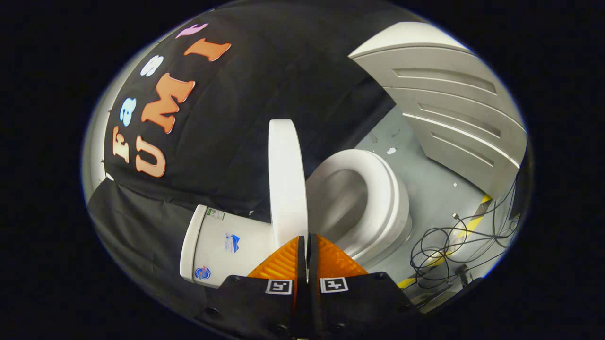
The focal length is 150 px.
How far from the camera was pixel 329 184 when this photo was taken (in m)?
0.486

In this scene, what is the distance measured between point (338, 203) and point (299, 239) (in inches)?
15.18

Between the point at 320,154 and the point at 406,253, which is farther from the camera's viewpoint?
the point at 320,154

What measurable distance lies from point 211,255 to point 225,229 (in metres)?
0.134

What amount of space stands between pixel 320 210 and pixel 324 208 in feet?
0.052

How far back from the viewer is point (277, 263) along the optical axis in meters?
0.092

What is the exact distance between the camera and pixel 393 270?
0.460m

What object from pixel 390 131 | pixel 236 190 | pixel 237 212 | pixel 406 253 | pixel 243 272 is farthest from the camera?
pixel 237 212

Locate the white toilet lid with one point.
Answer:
(287, 179)

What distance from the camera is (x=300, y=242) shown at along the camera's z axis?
0.125m

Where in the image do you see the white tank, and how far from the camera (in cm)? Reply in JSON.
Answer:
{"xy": [222, 245], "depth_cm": 38.9}

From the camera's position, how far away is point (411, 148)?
0.704m

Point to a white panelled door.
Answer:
[449,108]

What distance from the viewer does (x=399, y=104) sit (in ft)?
1.174

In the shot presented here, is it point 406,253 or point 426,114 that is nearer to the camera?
point 426,114

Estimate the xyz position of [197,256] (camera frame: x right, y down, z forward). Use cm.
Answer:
(-31.2, 26.3, 29.9)

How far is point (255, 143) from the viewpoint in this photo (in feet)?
3.072

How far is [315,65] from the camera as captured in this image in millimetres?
705

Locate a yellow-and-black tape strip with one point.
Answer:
(472, 222)

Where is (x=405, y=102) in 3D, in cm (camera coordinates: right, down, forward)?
(27.5, -23.7, 31.7)

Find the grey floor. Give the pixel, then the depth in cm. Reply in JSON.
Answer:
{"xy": [425, 189], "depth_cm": 55.0}

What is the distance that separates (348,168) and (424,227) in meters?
0.462
